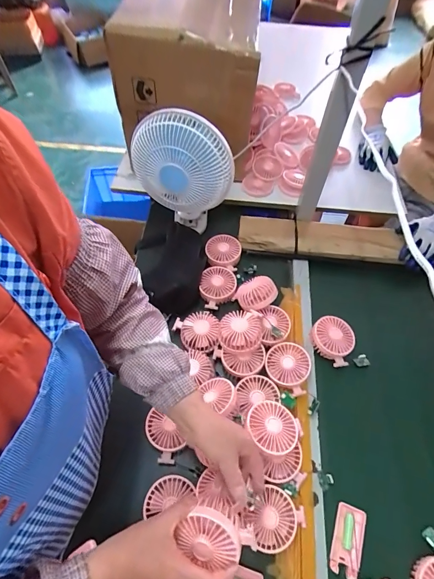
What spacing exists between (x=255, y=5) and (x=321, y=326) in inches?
32.75

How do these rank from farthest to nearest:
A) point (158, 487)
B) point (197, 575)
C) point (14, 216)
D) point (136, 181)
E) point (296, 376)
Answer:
point (136, 181), point (296, 376), point (158, 487), point (197, 575), point (14, 216)

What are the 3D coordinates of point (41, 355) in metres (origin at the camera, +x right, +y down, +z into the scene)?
(-0.130, 0.049, 0.243)

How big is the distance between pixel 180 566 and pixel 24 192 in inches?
15.64

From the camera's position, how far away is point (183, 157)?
24.68 inches

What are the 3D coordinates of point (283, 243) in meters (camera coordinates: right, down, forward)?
(0.167, -0.116, 0.824)

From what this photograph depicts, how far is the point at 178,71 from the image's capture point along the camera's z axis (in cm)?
70.9

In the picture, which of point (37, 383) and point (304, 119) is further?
point (304, 119)

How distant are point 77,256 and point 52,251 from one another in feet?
0.237

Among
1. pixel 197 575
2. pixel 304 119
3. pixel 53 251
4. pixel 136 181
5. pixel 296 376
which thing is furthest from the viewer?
pixel 304 119

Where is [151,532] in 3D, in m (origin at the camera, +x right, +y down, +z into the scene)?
(-0.075, 0.278, 0.374)

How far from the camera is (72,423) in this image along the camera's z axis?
0.297m

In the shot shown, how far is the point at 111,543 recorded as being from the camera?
1.180 ft

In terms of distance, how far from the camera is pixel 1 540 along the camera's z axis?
0.806ft

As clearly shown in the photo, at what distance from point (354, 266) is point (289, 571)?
64.2cm

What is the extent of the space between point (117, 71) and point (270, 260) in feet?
1.854

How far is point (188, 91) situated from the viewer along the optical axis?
29.76 inches

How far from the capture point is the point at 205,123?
610mm

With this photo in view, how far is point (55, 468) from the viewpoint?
29.2cm

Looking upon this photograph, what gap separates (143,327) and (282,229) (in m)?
0.529

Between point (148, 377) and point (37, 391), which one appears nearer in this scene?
point (37, 391)

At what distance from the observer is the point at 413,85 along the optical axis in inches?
44.39
